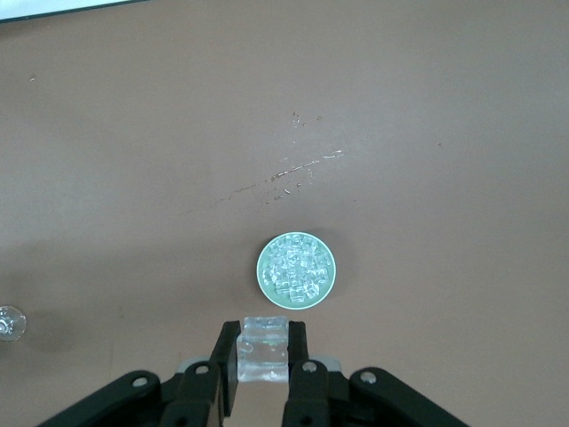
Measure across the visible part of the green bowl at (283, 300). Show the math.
Real span ≈ 13.4 cm
Edge pixels: (257, 270), (335, 270)
Span in the image = 335 - 257 = 78 px
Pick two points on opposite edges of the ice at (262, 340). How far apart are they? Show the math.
Real span ≈ 3.0 cm
Edge pixels: (262, 318), (262, 380)
Span in the image = 380 - 318 = 62 px
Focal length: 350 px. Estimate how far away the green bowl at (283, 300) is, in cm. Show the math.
Depth = focal length · real span / span in the image = 350 · 13.4 / 78 = 60.1 cm
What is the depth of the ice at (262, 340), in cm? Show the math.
Depth = focal length · real span / span in the image = 350 · 3.0 / 62 = 16.9 cm
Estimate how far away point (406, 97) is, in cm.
60.8
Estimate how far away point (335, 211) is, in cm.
62.8
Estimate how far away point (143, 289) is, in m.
0.642
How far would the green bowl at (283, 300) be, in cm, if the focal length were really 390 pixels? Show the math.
Depth = focal length · real span / span in the image = 390 · 13.4 / 78 = 67.0 cm
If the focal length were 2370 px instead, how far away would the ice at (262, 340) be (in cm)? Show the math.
Depth = focal length · real span / span in the image = 2370 · 3.0 / 62 = 114.7 cm
